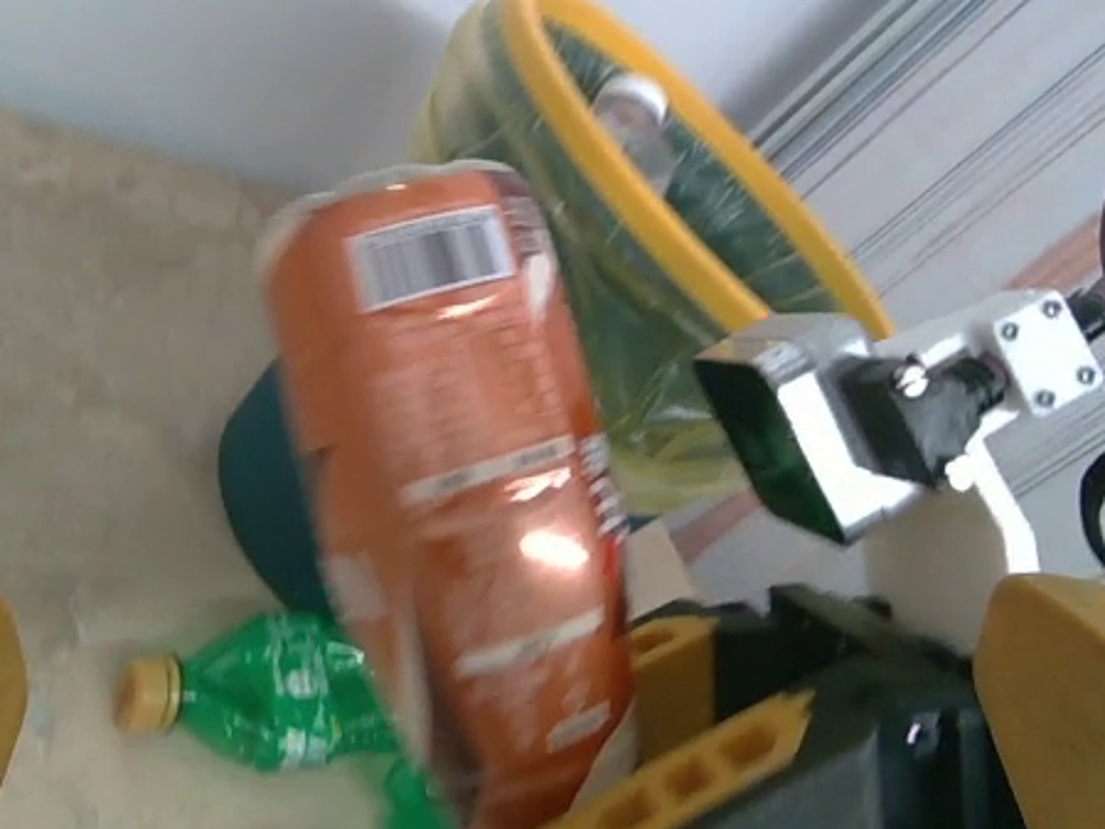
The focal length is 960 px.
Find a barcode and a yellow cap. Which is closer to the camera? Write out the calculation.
Barcode: pixel (456, 249), depth ≈ 17.4 cm
Yellow cap: pixel (151, 685), depth ≈ 39.8 cm
Compare the depths: 17.4 < 39.8
Closer to the camera: barcode
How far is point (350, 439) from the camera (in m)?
0.17
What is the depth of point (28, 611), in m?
0.41
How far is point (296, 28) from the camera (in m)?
0.70
